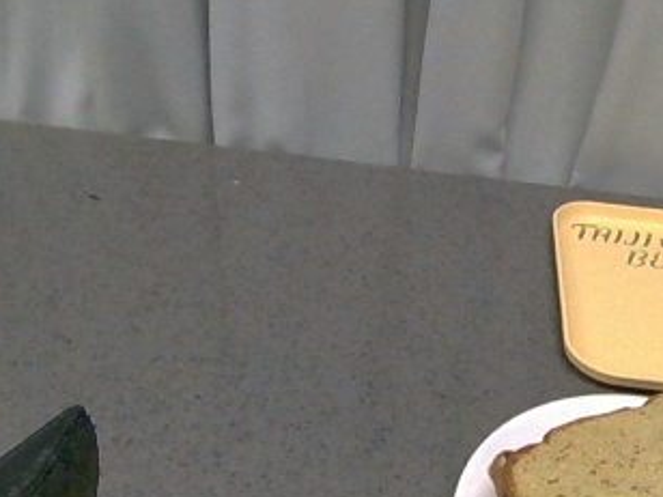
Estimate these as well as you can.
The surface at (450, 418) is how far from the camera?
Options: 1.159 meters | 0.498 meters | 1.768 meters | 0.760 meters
0.498 meters
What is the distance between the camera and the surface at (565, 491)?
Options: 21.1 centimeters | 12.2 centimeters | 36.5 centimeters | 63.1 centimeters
36.5 centimeters
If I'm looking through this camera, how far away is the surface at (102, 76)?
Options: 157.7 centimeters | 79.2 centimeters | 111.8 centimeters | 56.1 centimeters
79.2 centimeters
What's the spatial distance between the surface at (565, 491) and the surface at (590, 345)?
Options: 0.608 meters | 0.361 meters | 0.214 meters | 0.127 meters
0.214 meters
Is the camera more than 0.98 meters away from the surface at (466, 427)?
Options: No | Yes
No
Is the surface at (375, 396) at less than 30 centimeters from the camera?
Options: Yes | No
No
